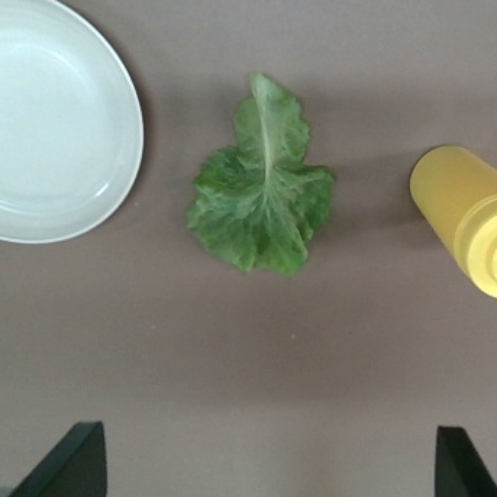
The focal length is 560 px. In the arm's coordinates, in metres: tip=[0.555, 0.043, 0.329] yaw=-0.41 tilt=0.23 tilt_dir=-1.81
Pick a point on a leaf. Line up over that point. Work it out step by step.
Leaf: pixel (262, 189)
Spot straight below the gripper: (280, 180)
Error right in the image ~ -0.015 m
Error up in the image ~ -0.008 m
Image right, in the arm's axes = (cos(yaw), sin(yaw)) = (cos(-0.41), sin(-0.41)) = (0.917, -0.399)
Image up, in the arm's axes = (-sin(yaw), cos(yaw)) = (0.399, 0.917)
Move = error right * image right + error up * image up = -0.015 * (0.917, -0.399) + (-0.008) * (0.399, 0.917) = (-0.017, -0.001) m
Goal = tip + move = (0.555, 0.043) + (-0.017, -0.001) = (0.538, 0.042) m
Distance to move = sqrt((-0.017)**2 + (-0.001)**2) = 0.017 m
Lined up before the move (within 0.02 m)? 0.017 < 0.02, so yes
